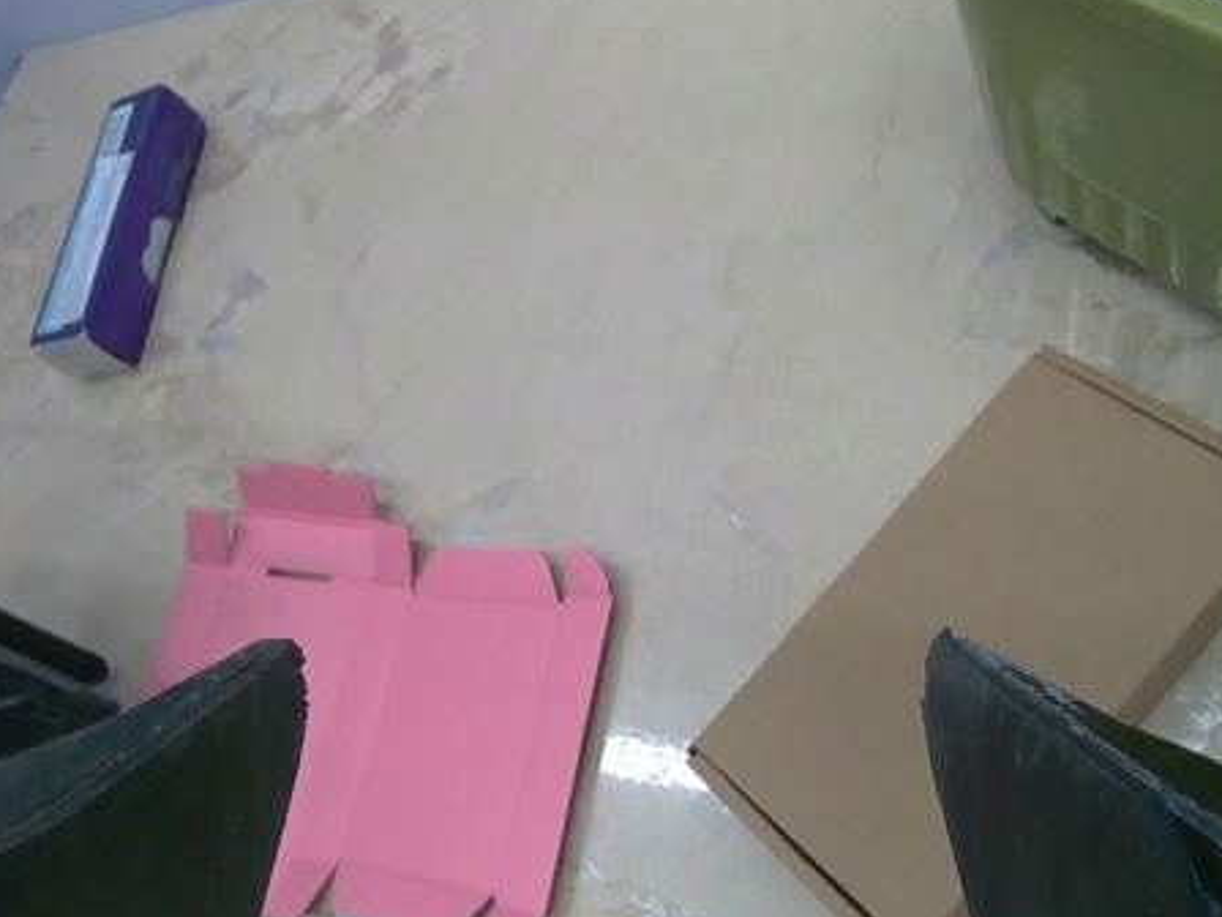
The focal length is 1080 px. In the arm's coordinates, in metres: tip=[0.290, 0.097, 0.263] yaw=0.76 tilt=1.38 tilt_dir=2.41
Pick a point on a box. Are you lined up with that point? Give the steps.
Box: at (1092, 533)
Going straight down, the gripper lands at: (893, 875)
Offset right in the picture ≈ 0.072 m
Offset up in the picture ≈ 0.093 m
Picture right, in the arm's axes = (cos(yaw), sin(yaw)) = (cos(0.76), sin(0.76)) = (0.725, 0.689)
Picture up, in the arm's axes = (-sin(yaw), cos(yaw)) = (-0.689, 0.725)
Move = offset right × picture right + offset up × picture up = 0.072 × (0.725, 0.689) + 0.093 × (-0.689, 0.725) = (-0.012, 0.117) m
Target = tip + move = (0.290, 0.097) + (-0.012, 0.117) = (0.278, 0.214) m
Distance to move = √((-0.012)² + 0.117²) = 0.118 m
Lined up (within 0.02 m)? 0.118 ≥ 0.02, so no
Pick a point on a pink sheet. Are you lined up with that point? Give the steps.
Pink sheet: at (454, 678)
Going straight down, the gripper lands at: (893, 875)
Offset right in the picture ≈ -0.182 m
Offset up in the picture ≈ 0.100 m
Picture right, in the arm's axes = (cos(yaw), sin(yaw)) = (cos(0.76), sin(0.76)) = (0.725, 0.689)
Picture up, in the arm's axes = (-sin(yaw), cos(yaw)) = (-0.689, 0.725)
Move = offset right × picture right + offset up × picture up = -0.182 × (0.725, 0.689) + 0.100 × (-0.689, 0.725) = (-0.201, -0.053) m
Target = tip + move = (0.290, 0.097) + (-0.201, -0.053) = (0.089, 0.044) m
Distance to move = √((-0.201)² + (-0.053)²) = 0.208 m
Lined up (within 0.02 m)? 0.208 ≥ 0.02, so no
